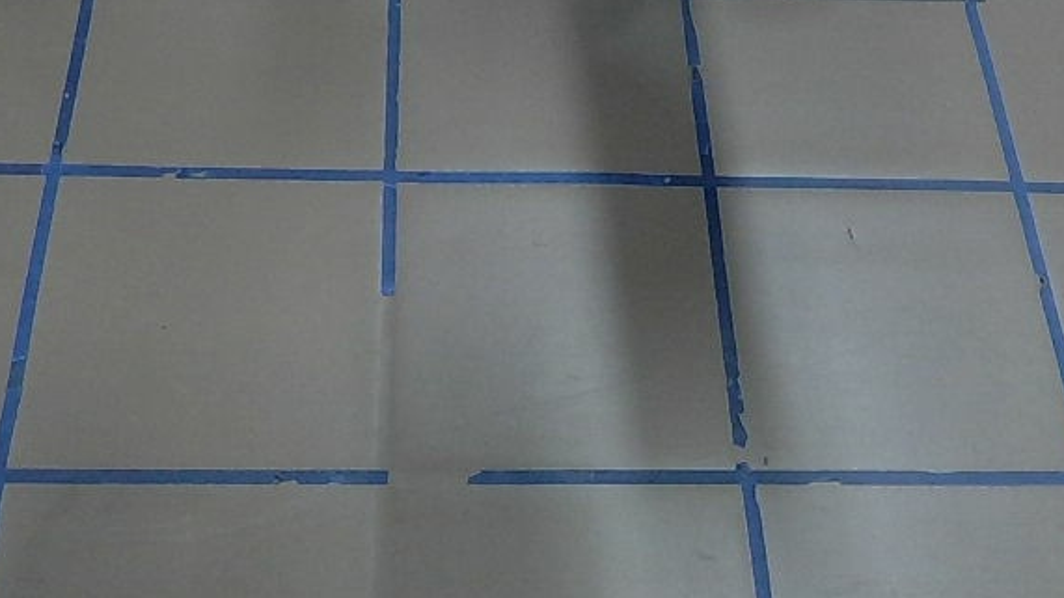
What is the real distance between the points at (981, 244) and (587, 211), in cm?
29.3
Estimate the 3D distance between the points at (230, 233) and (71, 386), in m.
0.16
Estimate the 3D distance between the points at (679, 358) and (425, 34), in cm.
33.7
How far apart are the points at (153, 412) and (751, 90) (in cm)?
52.0
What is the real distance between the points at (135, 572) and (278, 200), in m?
0.29
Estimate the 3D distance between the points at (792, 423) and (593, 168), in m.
0.24
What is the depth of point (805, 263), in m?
0.95
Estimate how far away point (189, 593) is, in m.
0.81
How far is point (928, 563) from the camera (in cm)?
83.9
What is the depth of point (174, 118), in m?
0.99
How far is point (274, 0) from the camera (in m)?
1.04
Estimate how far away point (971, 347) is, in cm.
92.1
